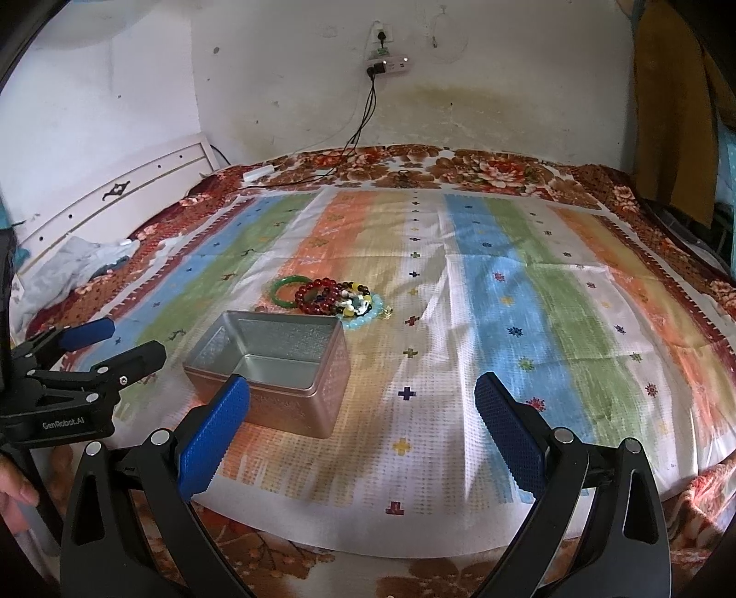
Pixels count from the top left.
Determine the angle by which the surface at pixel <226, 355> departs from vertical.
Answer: 3°
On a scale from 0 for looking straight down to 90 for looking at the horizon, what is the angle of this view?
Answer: 53°
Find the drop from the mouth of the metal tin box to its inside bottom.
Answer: 0.07 metres
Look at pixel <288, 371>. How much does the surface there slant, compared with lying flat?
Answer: 4°
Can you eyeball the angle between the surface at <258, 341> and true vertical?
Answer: 4°
